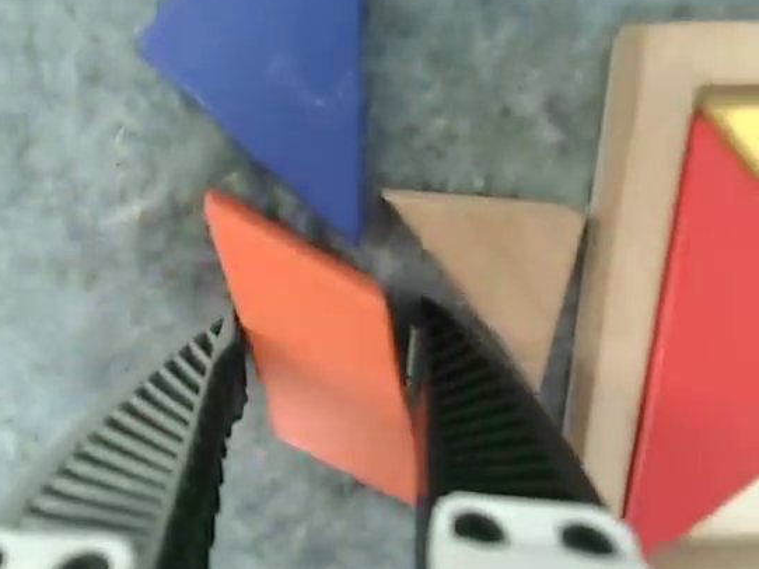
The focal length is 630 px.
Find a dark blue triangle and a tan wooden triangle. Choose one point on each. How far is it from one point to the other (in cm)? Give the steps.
Dark blue triangle: pixel (284, 69), depth ~ 9.7 cm
Tan wooden triangle: pixel (493, 257), depth ~ 11.2 cm
Offset in the image plane ~ 4.6 cm
Depth offset = 11.2 - 9.7 = 1.5 cm
Distance = sqrt(offset in the image plane**2 + depth offset**2) = sqrt(4.6**2 + 1.5**2) = 4.8 cm
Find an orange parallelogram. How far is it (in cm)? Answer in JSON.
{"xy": [318, 355], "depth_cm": 10.6}
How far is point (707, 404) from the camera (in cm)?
12.0
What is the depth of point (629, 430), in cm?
12.2
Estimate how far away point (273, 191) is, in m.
0.11
